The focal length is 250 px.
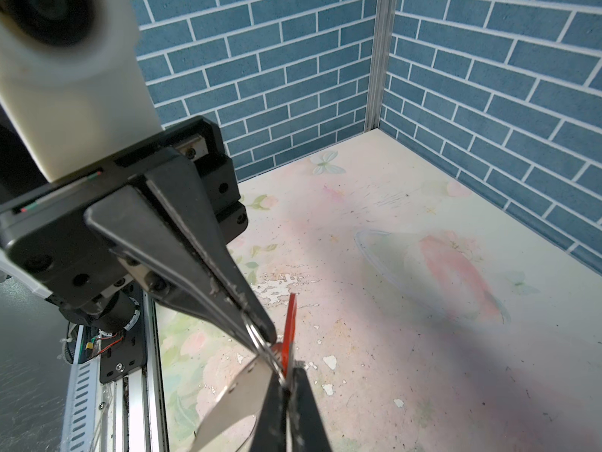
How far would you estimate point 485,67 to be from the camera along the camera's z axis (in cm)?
52.1

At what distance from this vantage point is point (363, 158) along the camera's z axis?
0.71m

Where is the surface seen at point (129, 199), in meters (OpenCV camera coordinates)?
(-0.063, -0.009, 0.089)

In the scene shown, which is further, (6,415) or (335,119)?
(335,119)

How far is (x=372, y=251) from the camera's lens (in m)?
0.51

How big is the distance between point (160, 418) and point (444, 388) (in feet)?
1.33

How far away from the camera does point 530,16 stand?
17.34 inches

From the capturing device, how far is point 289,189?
653 mm

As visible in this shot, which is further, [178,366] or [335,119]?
[335,119]

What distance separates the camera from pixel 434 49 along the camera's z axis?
23.49 inches

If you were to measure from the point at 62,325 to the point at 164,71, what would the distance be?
50.3 centimetres

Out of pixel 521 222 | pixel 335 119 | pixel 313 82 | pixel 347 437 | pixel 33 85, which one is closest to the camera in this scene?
pixel 33 85

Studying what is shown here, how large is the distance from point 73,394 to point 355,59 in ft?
2.95

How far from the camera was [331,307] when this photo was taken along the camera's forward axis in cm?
43.9

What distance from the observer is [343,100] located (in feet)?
2.51

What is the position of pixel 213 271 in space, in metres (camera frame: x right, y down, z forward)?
(-0.031, 0.015, 0.087)

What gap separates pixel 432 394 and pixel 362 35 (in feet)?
2.44
